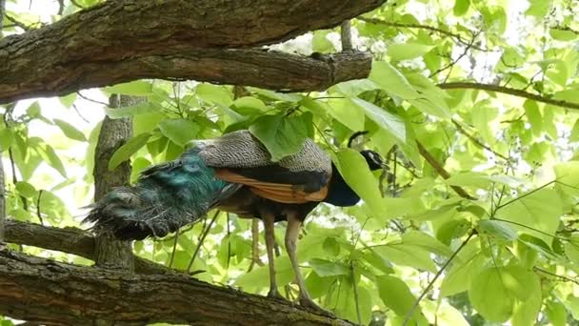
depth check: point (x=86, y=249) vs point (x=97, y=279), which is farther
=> point (x=86, y=249)
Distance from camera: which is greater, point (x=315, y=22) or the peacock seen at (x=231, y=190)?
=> the peacock seen at (x=231, y=190)
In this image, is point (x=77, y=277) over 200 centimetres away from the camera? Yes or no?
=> yes
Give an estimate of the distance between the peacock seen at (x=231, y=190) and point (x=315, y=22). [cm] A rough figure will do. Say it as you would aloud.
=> ninety-three centimetres
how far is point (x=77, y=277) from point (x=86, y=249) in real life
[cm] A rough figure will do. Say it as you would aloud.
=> seventy-six centimetres
